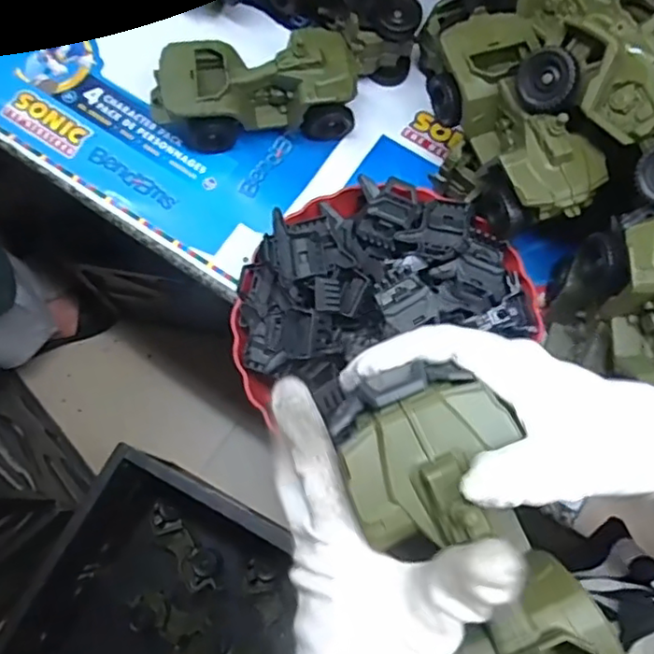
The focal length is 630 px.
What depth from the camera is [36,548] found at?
944mm

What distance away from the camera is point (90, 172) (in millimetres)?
604

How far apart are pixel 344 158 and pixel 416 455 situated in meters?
0.412

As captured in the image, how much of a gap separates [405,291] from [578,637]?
282 millimetres

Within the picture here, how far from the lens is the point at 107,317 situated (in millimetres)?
1254

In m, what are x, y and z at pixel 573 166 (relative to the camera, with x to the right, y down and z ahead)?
(0.183, -0.119, 0.466)

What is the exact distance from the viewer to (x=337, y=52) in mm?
566

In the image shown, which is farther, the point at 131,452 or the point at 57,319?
the point at 57,319

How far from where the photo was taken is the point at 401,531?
0.266 metres

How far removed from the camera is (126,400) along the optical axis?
1.269 m

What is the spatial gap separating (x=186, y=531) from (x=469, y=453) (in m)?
0.934

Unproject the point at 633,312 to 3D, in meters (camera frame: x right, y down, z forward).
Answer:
(0.217, -0.010, 0.444)

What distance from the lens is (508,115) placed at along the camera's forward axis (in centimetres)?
49.9

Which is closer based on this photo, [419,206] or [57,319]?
[419,206]

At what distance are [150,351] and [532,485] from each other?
43.23 inches

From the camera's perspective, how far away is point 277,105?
1.936 ft

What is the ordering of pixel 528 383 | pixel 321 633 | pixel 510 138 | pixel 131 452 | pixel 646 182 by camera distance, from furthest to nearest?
pixel 131 452
pixel 510 138
pixel 646 182
pixel 528 383
pixel 321 633

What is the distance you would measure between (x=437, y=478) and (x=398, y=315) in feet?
0.785

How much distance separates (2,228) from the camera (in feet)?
3.728

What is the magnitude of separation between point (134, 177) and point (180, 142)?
0.186ft

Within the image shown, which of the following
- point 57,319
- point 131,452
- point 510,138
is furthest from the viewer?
point 57,319

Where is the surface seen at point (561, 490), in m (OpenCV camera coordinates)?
(0.098, 0.068, 0.262)

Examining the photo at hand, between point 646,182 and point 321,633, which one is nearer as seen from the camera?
point 321,633
